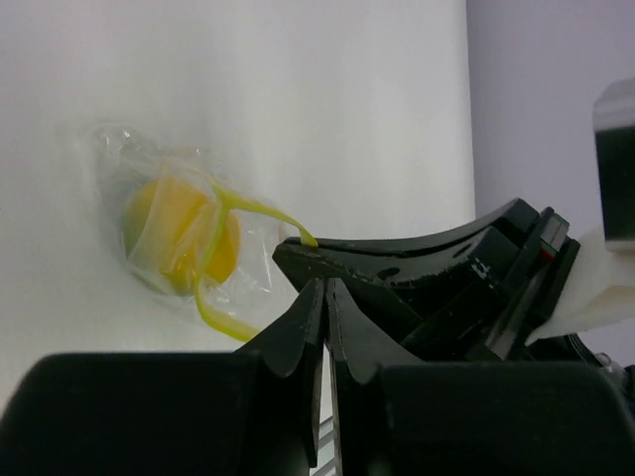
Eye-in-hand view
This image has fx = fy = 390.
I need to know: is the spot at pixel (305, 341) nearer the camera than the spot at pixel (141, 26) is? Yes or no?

Yes

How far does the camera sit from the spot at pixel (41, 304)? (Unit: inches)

Approx. 8.4 inches

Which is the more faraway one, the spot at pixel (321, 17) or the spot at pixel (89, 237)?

The spot at pixel (321, 17)

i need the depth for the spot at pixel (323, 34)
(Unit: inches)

Approx. 15.2 inches

